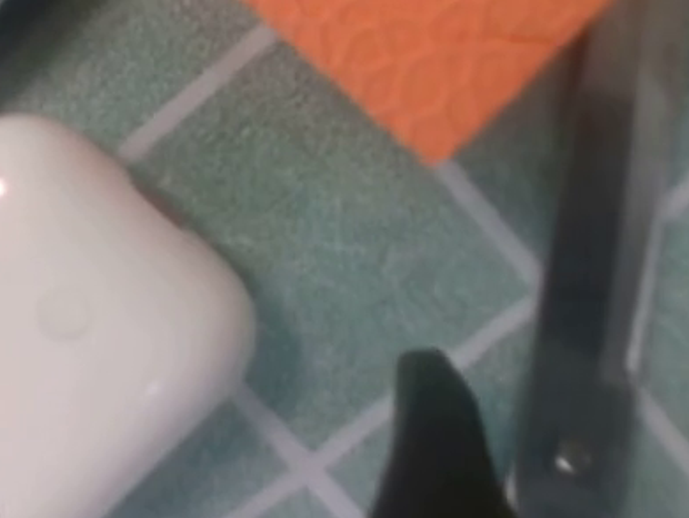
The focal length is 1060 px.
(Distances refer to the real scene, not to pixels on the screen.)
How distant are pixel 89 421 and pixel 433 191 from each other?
56 millimetres

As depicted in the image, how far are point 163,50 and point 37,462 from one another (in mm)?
56

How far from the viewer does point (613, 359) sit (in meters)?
0.151

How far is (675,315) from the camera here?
0.154m

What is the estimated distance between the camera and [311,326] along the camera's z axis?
0.153 meters

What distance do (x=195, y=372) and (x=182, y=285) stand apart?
0.040ft

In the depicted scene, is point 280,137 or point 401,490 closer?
point 401,490

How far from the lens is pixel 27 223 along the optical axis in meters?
0.128

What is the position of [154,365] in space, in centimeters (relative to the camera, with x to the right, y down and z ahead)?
(-2.4, 1.4, 13.4)

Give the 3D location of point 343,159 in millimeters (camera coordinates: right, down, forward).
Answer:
(0, -14, 146)

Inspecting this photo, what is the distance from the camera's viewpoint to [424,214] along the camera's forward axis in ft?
0.487

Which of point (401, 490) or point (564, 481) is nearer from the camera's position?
point (401, 490)

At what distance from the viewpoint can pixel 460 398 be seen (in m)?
0.105

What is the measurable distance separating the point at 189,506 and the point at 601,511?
6.0cm

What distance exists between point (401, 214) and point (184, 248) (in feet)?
0.106

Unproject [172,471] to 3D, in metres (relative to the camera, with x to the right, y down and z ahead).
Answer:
(-0.026, 0.032, 0.160)

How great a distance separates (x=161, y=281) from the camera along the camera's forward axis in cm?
13.0

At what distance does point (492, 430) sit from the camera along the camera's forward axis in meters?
0.159

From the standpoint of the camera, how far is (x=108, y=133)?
143mm

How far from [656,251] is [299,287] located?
4.9 centimetres

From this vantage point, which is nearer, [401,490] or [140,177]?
[401,490]
